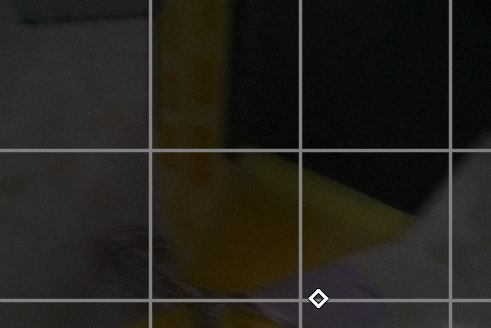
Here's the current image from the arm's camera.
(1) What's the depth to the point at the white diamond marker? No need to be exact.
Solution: about 0.09m
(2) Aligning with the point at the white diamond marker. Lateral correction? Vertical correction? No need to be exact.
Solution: 0.03m to the right, then 0.01m up
